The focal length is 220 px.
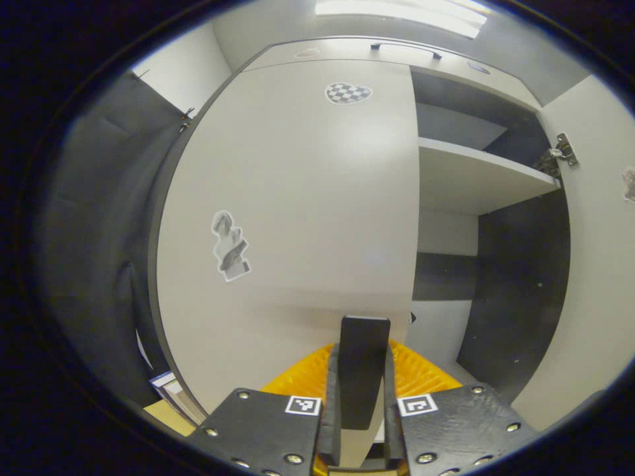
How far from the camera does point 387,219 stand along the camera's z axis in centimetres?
17.1

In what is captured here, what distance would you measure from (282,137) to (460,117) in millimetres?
402

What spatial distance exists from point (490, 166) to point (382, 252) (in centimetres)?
18.8

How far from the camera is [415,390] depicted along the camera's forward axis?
66mm

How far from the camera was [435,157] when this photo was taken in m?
0.20

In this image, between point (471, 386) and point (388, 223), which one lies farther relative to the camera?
point (388, 223)

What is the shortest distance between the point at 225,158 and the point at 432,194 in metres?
0.34

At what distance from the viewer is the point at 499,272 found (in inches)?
12.76

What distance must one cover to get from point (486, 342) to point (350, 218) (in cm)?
47.4

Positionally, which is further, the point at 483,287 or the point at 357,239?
the point at 483,287

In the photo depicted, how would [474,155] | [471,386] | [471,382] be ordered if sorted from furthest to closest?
[471,382]
[474,155]
[471,386]

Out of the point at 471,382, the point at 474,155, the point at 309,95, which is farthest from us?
the point at 471,382

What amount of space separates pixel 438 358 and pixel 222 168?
656 millimetres

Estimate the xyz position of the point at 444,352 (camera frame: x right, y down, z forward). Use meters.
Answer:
(0.324, 0.359, 0.415)

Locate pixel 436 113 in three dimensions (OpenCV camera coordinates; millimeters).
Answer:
(242, -317, 330)

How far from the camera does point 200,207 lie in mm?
199

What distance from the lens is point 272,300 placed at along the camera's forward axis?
177mm

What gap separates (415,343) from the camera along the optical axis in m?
0.43

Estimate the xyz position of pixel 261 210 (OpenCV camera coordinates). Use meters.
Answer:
(-0.052, -0.028, 0.188)

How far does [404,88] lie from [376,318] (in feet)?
0.96

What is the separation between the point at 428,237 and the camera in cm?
44.8

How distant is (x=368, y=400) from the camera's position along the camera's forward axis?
11.4cm

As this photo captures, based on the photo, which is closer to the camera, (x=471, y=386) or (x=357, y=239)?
(x=471, y=386)
